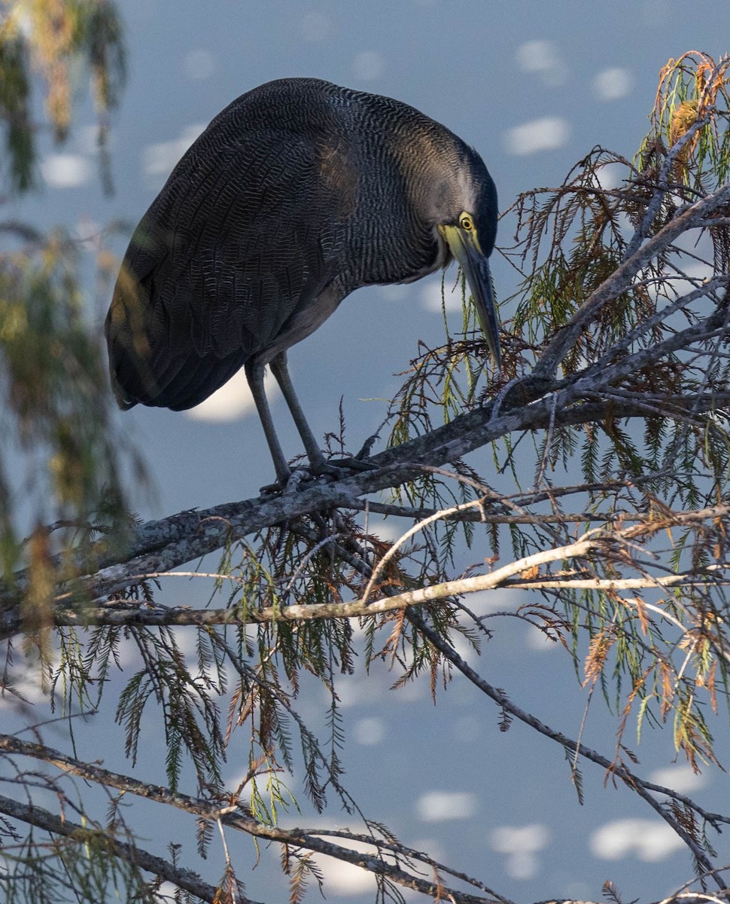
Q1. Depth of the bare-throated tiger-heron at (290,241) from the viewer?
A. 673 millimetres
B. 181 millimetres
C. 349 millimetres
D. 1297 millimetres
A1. D

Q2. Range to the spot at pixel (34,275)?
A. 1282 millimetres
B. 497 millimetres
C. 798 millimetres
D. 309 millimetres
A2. C

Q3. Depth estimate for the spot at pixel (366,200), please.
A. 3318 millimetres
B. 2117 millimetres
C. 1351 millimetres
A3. C

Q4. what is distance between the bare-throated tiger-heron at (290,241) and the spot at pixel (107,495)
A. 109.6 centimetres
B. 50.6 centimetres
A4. B

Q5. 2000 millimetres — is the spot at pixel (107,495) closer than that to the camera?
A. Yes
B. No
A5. A

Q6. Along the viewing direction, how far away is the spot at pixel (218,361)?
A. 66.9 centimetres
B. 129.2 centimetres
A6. B

